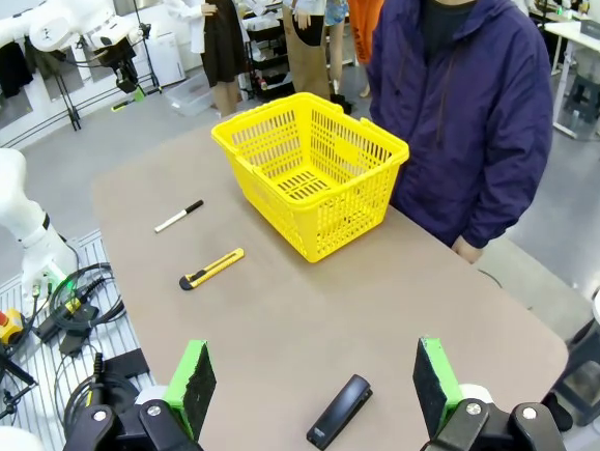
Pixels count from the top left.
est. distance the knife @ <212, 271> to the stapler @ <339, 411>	37.8 centimetres.
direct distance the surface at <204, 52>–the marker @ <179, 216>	177.0 centimetres.
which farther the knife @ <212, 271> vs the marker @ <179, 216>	The marker.
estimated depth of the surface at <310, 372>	56.5 centimetres.
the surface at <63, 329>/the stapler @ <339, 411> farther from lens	The surface at <63, 329>.
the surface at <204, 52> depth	221.3 centimetres.
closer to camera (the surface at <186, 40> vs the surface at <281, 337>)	The surface at <281, 337>.
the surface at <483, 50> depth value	54.4 centimetres.
